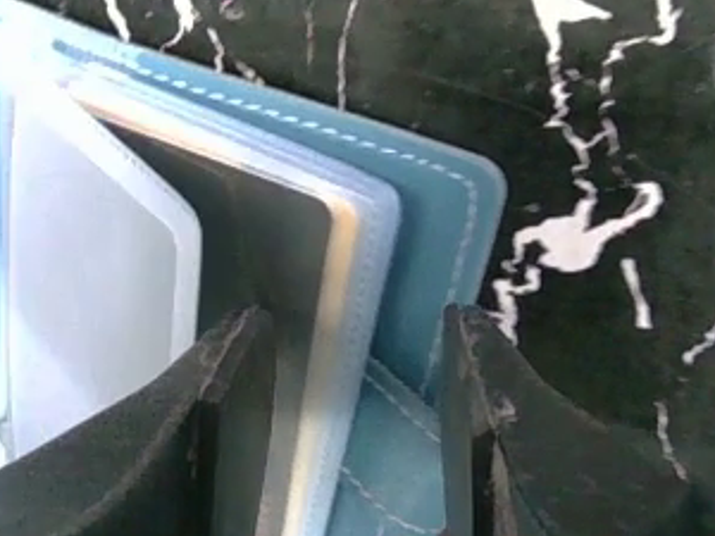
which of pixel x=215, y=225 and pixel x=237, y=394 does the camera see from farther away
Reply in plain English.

Pixel x=215, y=225 is the more distant one.

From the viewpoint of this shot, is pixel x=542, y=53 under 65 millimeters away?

nope

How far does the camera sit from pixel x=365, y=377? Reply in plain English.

The depth is 159 millimeters.

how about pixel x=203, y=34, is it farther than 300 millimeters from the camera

nope

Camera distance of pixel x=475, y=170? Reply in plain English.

146 millimeters, roughly.

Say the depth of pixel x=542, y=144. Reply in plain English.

About 144 millimeters.

